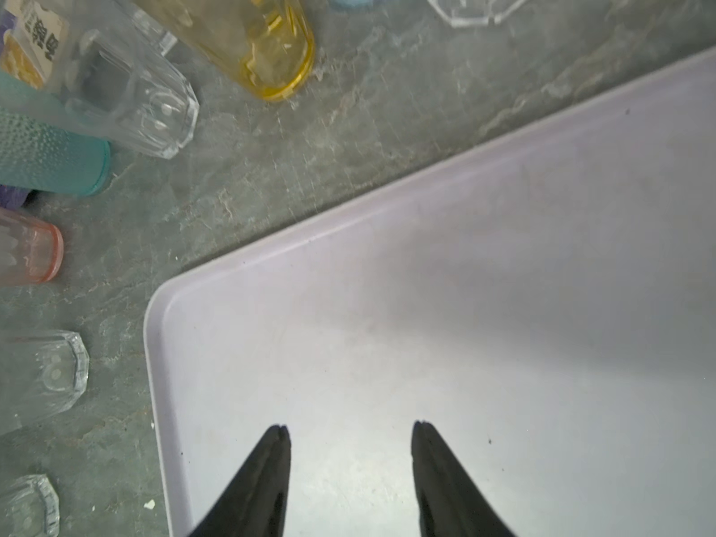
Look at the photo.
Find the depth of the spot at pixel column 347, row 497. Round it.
Its depth is about 7 inches.
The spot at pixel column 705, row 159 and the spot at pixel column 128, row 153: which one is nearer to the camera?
It's the spot at pixel column 705, row 159.
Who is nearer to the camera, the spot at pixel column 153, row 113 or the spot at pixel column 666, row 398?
the spot at pixel column 666, row 398
